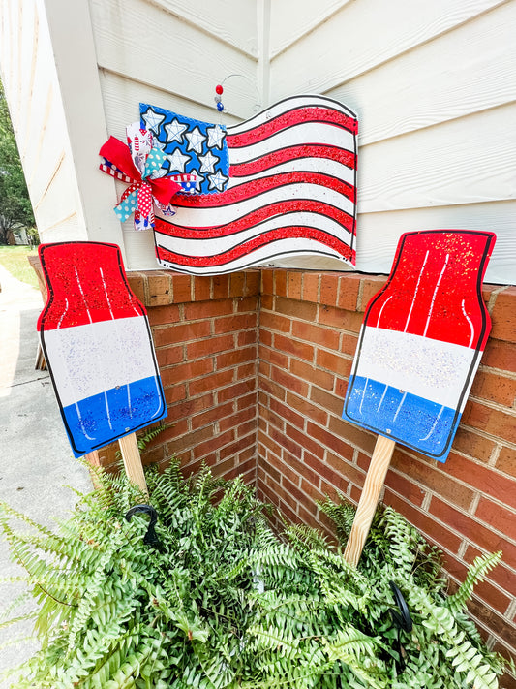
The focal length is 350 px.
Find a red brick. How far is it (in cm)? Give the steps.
Location: (424, 522)
Opposite edges: (384, 494), (458, 548)
Size in pixels = sqrt((458 - 384)**2 + (548 - 494)**2) = 92 px
True size ~ 19.8 cm
Depth = focal length * true size / size in pixels = 350 * 19.8 / 92 = 75.3 cm
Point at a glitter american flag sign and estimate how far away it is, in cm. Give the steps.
Location: (268, 191)
Opposite edges: (158, 255), (355, 140)
Size in pixels = sqrt((355 - 158)**2 + (255 - 140)**2) = 228 px
True size ~ 53.6 cm
Depth = focal length * true size / size in pixels = 350 * 53.6 / 228 = 82.3 cm
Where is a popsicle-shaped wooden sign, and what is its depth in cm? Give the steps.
Location: (418, 355)
Opposite edges: (354, 564), (456, 230)
Size in pixels = sqrt((456 - 354)**2 + (564 - 230)**2) = 349 px
True size ~ 64.4 cm
Depth = focal length * true size / size in pixels = 350 * 64.4 / 349 = 64.6 cm
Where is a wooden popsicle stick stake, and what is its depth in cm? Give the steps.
Location: (369, 498)
Opposite edges: (349, 563), (387, 438)
Size in pixels = sqrt((387 - 349)**2 + (563 - 438)**2) = 131 px
True size ~ 26.6 cm
Depth = focal length * true size / size in pixels = 350 * 26.6 / 131 = 71.1 cm
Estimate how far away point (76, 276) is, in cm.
65.1
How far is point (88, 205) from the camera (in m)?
0.748
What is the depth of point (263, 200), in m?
0.846
